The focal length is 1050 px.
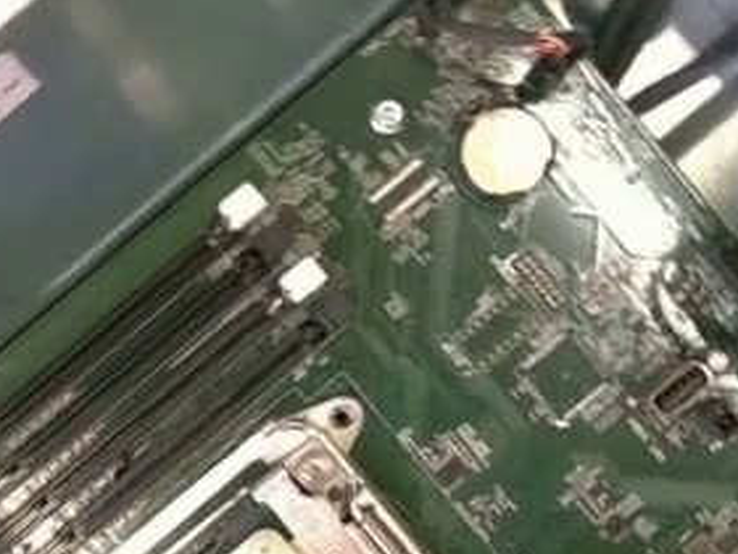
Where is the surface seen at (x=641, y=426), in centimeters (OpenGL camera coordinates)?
(6.3, -3.5, -24.7)

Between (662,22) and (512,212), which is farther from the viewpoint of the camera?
(662,22)

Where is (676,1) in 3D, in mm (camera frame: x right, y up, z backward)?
(74, 66, -274)

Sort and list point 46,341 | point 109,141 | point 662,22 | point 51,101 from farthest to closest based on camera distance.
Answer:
point 662,22
point 46,341
point 109,141
point 51,101

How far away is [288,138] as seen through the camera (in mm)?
248

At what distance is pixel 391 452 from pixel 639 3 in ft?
0.398

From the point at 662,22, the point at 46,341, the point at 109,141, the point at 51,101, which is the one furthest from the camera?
the point at 662,22

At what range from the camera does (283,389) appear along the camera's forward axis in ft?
0.793

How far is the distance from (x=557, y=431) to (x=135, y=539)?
101mm

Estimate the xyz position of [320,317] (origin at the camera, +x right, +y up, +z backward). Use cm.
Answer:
(-1.1, -0.9, -22.6)

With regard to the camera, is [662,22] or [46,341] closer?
[46,341]

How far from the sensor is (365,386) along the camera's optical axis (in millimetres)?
243

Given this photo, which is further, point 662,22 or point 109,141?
point 662,22

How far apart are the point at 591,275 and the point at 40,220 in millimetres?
126

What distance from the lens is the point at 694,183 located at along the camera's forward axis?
0.877 feet

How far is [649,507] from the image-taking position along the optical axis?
245 millimetres

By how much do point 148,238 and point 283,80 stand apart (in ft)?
0.154

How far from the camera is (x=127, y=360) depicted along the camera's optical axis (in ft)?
0.777

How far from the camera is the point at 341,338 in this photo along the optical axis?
0.244m

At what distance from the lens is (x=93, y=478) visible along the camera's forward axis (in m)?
0.235

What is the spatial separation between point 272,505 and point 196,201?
72mm

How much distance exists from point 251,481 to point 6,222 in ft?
0.289

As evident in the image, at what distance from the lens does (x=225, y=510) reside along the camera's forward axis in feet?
0.769
